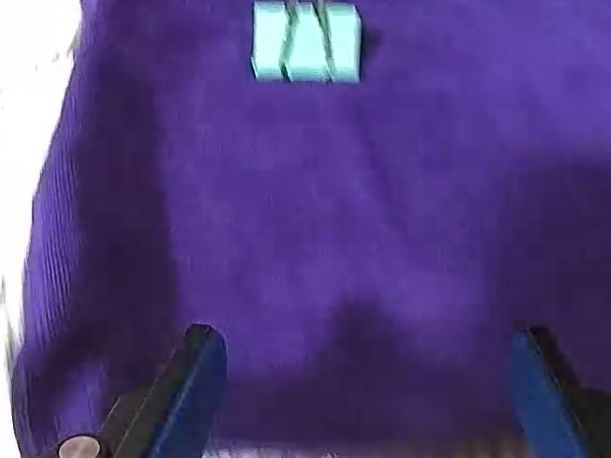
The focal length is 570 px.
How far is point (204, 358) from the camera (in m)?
0.100
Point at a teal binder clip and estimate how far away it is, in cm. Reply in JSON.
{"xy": [302, 40], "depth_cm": 22.3}
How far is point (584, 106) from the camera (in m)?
0.232
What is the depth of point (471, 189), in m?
0.207
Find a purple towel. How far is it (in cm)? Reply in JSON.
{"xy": [519, 163], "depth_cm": 21.4}
